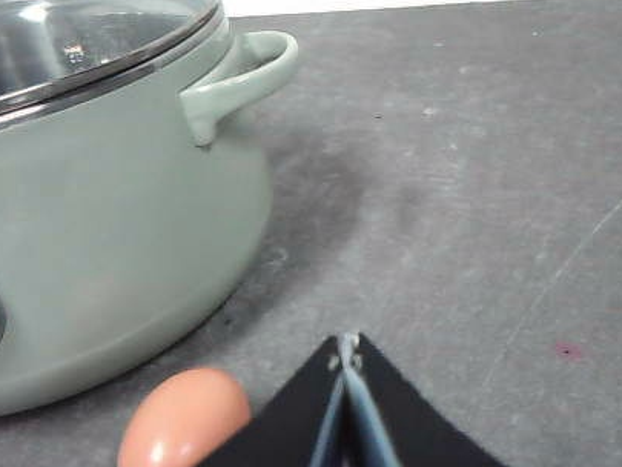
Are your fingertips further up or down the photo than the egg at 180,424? Up
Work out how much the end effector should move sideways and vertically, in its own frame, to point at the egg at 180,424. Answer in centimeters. 5.7 centimeters left, then 8.1 centimeters down
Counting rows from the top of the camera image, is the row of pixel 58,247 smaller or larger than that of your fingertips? Smaller
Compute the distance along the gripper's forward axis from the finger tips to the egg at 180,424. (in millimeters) Roughly 83 millimeters
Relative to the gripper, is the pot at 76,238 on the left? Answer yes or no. Yes
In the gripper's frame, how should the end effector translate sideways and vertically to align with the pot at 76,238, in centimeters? 9.9 centimeters left, then 2.7 centimeters down
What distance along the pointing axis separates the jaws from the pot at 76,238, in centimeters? Roughly 12.1 centimeters
